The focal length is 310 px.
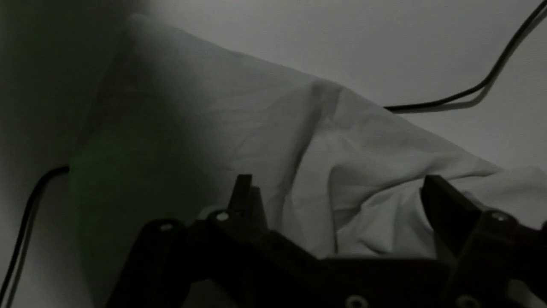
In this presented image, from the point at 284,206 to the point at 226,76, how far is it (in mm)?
103

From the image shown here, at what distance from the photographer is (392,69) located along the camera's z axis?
0.23 metres

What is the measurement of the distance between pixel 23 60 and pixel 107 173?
0.345ft

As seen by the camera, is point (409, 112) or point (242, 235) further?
point (409, 112)

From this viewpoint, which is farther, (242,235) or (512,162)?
(512,162)

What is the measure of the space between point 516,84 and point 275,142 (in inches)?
7.30

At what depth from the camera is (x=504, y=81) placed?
23.4 cm

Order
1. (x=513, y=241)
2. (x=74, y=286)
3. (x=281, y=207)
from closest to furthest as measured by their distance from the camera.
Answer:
1. (x=513, y=241)
2. (x=281, y=207)
3. (x=74, y=286)

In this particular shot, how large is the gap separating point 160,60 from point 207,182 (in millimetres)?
95

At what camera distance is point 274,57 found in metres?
0.23

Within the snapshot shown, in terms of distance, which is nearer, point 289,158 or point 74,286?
point 289,158

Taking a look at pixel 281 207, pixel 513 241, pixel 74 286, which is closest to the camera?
pixel 513 241

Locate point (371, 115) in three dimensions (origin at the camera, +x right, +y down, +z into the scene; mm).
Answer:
(67, -28, 218)

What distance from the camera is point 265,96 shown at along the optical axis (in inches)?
8.89

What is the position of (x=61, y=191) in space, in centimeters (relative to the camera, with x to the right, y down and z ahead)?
(-16.7, 2.8, 24.5)

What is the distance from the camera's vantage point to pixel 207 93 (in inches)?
9.05

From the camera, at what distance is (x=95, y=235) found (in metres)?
0.24

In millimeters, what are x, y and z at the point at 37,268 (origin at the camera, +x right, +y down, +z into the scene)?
(-191, 91, 252)

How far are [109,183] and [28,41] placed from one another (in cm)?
12.1

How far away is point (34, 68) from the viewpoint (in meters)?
0.24

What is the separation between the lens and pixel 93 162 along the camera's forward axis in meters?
0.24

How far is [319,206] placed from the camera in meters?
0.21

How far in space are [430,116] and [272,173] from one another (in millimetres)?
127
